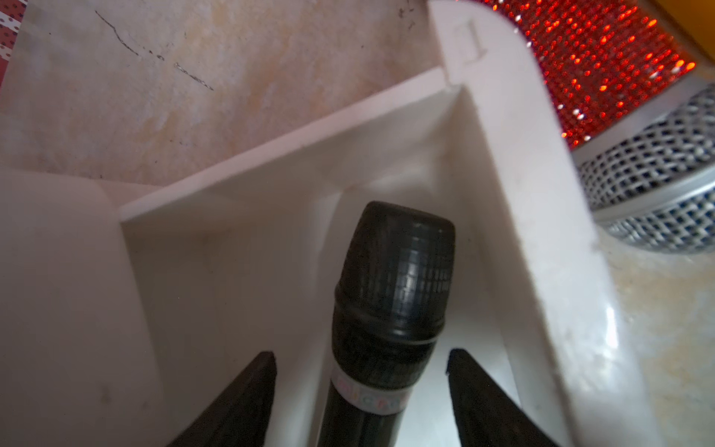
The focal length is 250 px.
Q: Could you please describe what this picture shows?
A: A black cylindrical object with a wider, rounded end sits in an open white drawer-like container, with gripper fingertips in front and a glittery red item and silver mesh at the upper right.
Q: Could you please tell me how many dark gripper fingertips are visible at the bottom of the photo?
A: Two dark gripper fingertips are visible.
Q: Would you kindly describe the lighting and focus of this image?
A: Dim, uneven lighting with a somewhat soft focus.
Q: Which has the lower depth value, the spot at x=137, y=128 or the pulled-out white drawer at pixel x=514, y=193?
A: pulled-out white drawer at pixel x=514, y=193
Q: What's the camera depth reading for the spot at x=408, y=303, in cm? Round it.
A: 8
